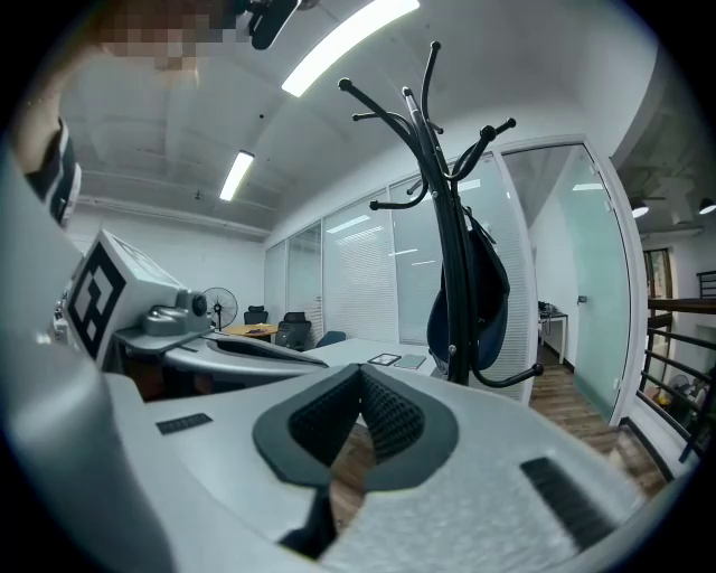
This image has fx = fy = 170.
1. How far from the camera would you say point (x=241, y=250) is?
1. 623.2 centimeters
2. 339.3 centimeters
2
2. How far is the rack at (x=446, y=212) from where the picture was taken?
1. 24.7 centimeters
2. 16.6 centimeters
1
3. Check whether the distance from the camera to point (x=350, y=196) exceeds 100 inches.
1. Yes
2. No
2
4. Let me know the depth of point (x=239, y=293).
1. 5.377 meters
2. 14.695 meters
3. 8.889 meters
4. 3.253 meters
4
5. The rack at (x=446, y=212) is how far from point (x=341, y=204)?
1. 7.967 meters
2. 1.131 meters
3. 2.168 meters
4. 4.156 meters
3
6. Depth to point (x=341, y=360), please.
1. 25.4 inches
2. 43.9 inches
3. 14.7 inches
2
